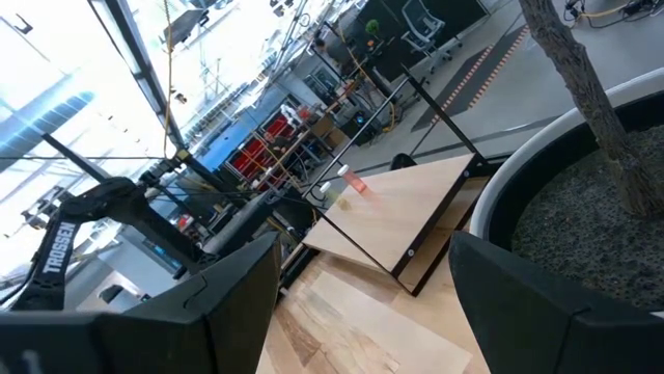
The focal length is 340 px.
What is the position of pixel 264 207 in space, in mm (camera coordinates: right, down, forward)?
(-201, 54, 966)

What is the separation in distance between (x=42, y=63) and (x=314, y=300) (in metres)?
3.814

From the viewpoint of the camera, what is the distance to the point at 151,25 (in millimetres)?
3470

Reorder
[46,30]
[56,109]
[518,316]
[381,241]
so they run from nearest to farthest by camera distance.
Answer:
[518,316] < [381,241] < [46,30] < [56,109]

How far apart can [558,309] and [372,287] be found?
446mm

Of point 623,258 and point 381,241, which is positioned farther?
point 381,241

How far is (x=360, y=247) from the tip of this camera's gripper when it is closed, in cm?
38.0

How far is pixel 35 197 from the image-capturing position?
3.431 meters

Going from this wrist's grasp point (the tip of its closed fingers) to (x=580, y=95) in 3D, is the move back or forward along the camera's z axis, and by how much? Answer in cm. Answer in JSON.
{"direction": "forward", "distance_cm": 4.6}

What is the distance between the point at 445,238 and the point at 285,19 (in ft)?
14.264

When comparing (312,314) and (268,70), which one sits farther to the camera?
(268,70)

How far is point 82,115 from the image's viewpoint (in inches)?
138.42

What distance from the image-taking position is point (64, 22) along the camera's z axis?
9.745ft

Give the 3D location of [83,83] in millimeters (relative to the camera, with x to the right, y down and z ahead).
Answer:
(-2569, -1073, 3407)

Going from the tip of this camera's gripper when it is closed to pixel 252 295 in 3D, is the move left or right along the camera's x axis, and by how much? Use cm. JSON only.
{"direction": "left", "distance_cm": 3.0}

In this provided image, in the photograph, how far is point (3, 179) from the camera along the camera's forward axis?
320.9 cm

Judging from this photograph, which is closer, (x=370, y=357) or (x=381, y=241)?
(x=370, y=357)

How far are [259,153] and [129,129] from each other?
154.9 cm

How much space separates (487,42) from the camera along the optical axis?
3.929 metres

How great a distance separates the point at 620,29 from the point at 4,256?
5536 millimetres

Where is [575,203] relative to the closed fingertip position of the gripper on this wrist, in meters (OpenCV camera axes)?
(0.111, -0.011, 0.059)

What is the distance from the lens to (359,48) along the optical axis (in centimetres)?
396.2

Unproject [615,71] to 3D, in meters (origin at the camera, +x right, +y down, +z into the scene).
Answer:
(1.575, -0.656, 1.863)

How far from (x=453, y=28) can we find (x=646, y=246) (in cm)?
459.5

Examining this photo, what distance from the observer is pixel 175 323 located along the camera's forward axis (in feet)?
0.165

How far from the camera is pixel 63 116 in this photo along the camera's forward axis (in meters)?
3.375

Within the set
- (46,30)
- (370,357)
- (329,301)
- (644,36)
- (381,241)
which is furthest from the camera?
(46,30)
